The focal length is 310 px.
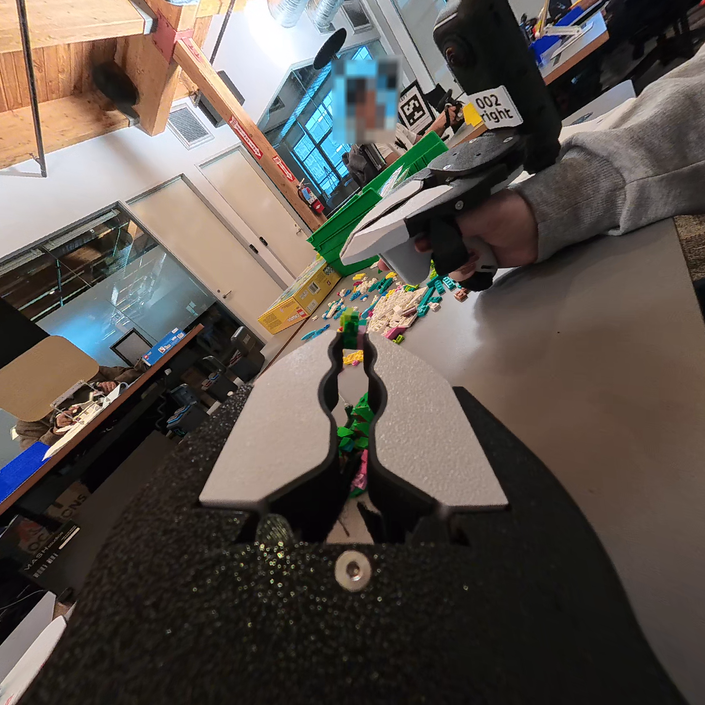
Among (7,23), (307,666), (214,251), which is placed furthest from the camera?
(214,251)

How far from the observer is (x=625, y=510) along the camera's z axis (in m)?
0.12

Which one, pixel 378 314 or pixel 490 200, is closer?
pixel 490 200

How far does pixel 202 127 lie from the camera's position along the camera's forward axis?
14.427 feet

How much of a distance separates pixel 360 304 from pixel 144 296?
4013 millimetres

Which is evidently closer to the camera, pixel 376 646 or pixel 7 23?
pixel 376 646

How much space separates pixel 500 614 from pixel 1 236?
4495mm

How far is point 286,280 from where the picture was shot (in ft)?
15.93

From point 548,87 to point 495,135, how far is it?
5.636 feet

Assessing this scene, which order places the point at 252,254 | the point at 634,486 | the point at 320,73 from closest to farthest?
the point at 634,486, the point at 252,254, the point at 320,73

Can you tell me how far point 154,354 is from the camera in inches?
71.58

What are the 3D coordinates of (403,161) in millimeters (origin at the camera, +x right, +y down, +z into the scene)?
(109, -415, 674)

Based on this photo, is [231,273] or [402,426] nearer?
[402,426]

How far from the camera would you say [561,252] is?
262 millimetres

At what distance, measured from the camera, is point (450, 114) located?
6.877 ft

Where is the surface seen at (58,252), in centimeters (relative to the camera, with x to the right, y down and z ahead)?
(-307.4, -104.5, 319.3)

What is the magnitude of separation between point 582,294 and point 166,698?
0.867ft

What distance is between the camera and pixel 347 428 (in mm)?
231

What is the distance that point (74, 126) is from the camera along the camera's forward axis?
3325 millimetres

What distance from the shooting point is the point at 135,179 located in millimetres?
3715

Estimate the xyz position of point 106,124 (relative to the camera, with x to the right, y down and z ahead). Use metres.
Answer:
(-2.839, -2.618, 3.542)

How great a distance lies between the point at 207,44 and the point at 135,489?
589.0 centimetres

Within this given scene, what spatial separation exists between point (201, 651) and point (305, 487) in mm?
30
